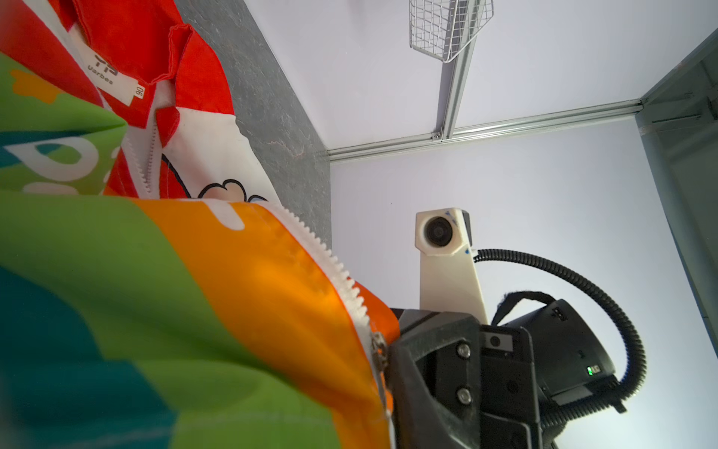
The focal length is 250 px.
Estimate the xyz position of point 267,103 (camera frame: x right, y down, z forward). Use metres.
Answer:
(-0.168, -0.193, 0.444)

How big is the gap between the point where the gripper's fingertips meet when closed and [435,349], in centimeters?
3.5

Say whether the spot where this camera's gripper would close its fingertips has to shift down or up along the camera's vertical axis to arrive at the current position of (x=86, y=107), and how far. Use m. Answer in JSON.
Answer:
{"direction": "up", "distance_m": 0.100}

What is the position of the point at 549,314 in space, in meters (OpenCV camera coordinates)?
(0.138, 0.065, 0.186)

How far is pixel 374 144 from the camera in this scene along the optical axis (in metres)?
0.838

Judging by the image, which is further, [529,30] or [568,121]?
[568,121]

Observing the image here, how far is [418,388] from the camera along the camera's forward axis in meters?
0.074

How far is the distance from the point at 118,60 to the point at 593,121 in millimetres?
1059

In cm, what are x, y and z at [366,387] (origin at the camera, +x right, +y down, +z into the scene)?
(0.1, 4.3, 7.0)

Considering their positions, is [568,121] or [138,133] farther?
[568,121]

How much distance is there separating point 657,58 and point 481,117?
0.397 meters

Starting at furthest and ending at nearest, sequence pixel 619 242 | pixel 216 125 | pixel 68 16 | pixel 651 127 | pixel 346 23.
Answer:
pixel 651 127, pixel 619 242, pixel 346 23, pixel 216 125, pixel 68 16

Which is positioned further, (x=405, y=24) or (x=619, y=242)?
(x=619, y=242)

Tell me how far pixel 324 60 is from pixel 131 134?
17.57 inches

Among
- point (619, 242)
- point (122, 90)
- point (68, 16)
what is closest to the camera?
point (68, 16)

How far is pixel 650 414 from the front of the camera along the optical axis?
0.588m

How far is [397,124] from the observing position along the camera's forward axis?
769 millimetres

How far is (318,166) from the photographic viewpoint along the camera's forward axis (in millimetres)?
694

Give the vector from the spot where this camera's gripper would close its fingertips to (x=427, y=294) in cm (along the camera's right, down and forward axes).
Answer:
(4.1, -0.8, 6.4)

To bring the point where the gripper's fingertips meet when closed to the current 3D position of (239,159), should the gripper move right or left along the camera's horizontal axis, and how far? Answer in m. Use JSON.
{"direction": "left", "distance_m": 0.136}

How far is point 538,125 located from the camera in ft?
2.509

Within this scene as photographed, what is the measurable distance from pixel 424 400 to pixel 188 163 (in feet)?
0.895

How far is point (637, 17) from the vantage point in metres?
0.507

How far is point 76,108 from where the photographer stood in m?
0.114

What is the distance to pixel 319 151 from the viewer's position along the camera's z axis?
2.356ft

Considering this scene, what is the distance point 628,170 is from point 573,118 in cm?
20.2

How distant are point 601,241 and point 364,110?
2.408 feet
